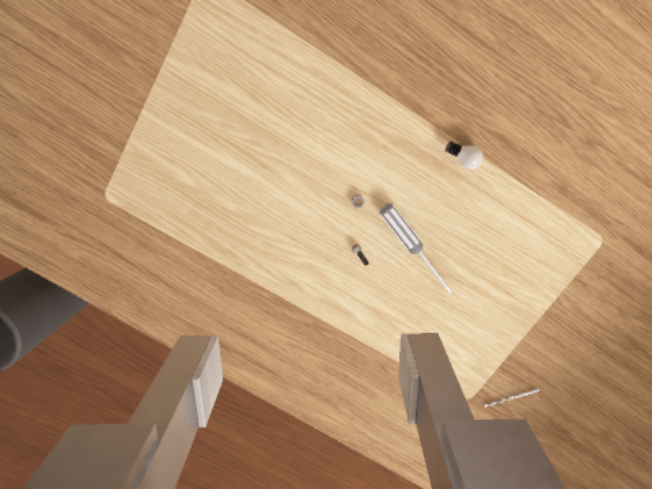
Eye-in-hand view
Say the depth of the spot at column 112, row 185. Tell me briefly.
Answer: Depth: 46.8 cm.
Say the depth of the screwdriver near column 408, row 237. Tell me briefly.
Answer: Depth: 45.6 cm.
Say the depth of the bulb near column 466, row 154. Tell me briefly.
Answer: Depth: 42.5 cm.
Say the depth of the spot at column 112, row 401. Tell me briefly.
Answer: Depth: 155.7 cm.
